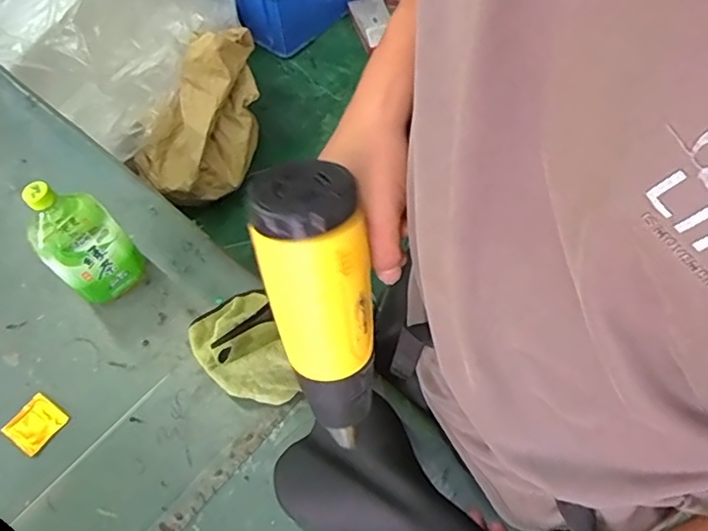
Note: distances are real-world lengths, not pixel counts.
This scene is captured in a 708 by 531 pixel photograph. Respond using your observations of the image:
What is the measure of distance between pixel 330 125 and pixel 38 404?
1.326m

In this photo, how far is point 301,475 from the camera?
1.947 ft

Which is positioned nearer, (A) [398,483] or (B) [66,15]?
(A) [398,483]

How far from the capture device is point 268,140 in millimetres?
1831

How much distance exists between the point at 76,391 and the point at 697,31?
783 millimetres

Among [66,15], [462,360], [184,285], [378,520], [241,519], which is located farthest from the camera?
[66,15]

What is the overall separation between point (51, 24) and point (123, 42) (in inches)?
8.13

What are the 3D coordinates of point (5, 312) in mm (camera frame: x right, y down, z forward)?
(-501, 67, 812)

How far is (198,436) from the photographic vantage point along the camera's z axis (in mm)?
698

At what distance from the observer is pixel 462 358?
35.2 centimetres

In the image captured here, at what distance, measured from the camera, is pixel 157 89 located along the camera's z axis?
1663mm

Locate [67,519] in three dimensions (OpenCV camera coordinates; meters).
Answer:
(-0.337, 0.299, 0.662)

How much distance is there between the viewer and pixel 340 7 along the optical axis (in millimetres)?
2052

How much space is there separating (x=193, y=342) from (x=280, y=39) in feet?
5.032

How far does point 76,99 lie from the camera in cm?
173.6

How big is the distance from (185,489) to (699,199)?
2.150 feet

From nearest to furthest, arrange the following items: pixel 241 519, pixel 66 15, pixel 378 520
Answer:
pixel 378 520 < pixel 241 519 < pixel 66 15

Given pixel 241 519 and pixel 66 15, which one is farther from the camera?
pixel 66 15

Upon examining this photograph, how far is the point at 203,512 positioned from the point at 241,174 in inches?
45.83

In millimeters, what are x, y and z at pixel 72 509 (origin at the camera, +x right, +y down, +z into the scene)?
(-334, 288, 667)

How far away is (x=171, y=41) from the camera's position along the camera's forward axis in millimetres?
1643

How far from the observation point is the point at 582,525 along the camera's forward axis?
42.3cm

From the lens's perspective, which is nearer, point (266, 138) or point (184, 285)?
point (184, 285)
